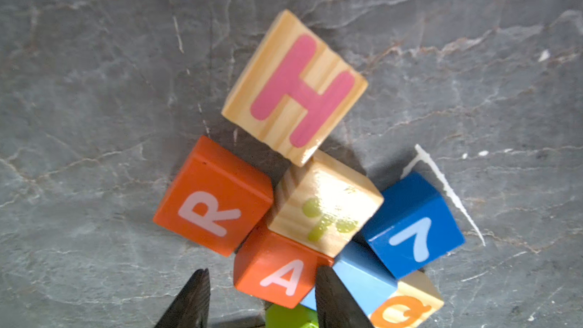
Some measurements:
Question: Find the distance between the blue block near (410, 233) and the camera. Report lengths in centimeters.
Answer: 8.9 cm

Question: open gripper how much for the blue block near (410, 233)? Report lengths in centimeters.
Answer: 2.9 cm

